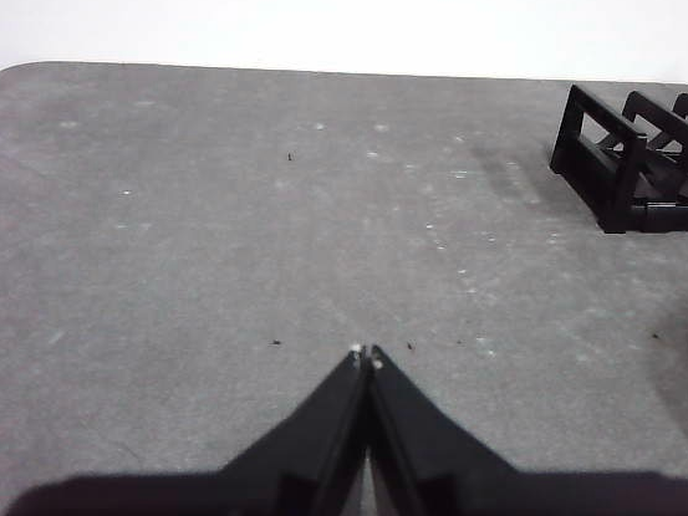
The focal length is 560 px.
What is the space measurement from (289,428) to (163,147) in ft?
1.538

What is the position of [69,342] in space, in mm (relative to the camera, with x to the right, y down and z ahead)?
(-144, 44, 305)

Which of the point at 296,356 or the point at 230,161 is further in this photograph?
the point at 230,161

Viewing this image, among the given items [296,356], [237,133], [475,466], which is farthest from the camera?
[237,133]

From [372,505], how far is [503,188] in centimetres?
32.1

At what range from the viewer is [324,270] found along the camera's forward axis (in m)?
0.369

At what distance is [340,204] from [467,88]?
353 mm

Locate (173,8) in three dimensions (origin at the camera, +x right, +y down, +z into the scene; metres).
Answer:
(-0.206, -0.303, 0.692)

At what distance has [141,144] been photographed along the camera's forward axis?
51.9cm

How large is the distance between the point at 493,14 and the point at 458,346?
1.838 feet

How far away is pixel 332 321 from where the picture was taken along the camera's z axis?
1.076 ft

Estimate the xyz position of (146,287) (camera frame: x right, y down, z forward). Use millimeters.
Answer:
(-119, 18, 346)

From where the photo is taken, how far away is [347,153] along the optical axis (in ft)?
1.725

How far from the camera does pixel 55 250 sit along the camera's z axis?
37.5cm

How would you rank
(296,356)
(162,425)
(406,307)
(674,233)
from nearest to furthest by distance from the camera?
(162,425) → (296,356) → (406,307) → (674,233)

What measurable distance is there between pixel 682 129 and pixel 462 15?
389mm

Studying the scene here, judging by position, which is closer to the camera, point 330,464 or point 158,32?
point 330,464

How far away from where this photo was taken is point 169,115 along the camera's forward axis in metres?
0.583

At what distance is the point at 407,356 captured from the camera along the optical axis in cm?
30.6

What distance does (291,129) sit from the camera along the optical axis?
1.857 ft

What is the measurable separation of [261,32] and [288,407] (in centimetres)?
57.1

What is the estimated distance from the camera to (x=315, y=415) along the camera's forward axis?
0.313 ft

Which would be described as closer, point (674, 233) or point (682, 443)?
point (682, 443)
